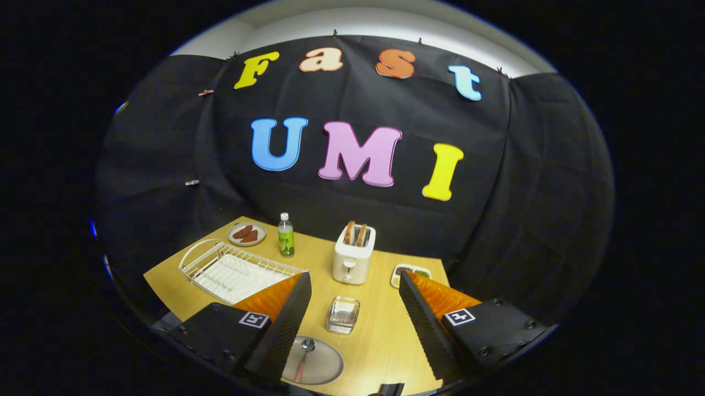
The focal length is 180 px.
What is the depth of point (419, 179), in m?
0.778
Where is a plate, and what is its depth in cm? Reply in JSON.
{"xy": [238, 226], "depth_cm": 76.7}
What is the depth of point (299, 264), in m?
0.634
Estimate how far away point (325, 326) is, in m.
0.374
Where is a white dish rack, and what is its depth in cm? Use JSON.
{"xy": [231, 273], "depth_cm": 47.9}
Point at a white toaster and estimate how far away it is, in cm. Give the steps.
Position in the image: (351, 257)
Opposite edges: (335, 250), (370, 257)
Span in the image = sqrt((370 - 335)**2 + (257 - 250)**2) = 36 px
Actual span ~ 10.8 cm
Distance from the camera = focal length * actual span / span in the image = 180 * 10.8 / 36 = 54.0 cm
